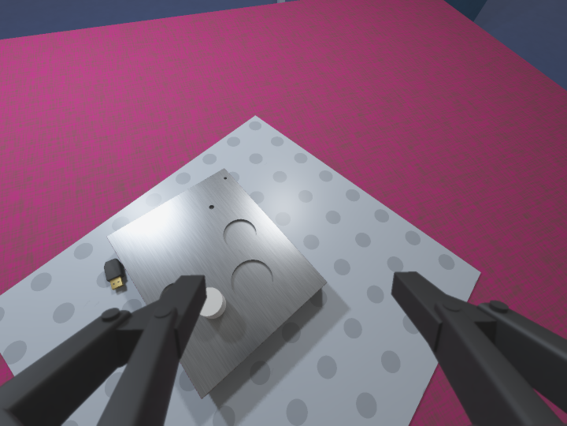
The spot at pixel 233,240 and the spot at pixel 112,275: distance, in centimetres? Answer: Approximately 14.9 cm.
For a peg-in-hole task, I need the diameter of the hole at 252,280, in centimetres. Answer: Approximately 4.8 cm.
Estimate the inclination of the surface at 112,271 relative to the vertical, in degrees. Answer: Approximately 90 degrees.
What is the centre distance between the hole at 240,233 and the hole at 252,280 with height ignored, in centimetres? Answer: Approximately 5.9 cm.
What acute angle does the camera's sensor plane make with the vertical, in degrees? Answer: Approximately 62 degrees.
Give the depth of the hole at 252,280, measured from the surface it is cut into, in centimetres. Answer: Approximately 0.4 cm.
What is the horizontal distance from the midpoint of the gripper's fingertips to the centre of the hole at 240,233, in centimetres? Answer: Approximately 11.2 cm.
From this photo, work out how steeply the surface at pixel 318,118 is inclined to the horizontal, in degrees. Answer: Approximately 0 degrees.
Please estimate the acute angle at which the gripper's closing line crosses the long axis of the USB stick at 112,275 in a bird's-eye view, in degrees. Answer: Approximately 63 degrees.
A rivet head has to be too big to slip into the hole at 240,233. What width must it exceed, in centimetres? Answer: Approximately 4.1 cm.
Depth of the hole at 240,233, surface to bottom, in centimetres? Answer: Approximately 0.4 cm.
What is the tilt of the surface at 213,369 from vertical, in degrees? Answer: Approximately 90 degrees.
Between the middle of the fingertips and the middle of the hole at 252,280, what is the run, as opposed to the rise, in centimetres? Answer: Approximately 5.4 cm.
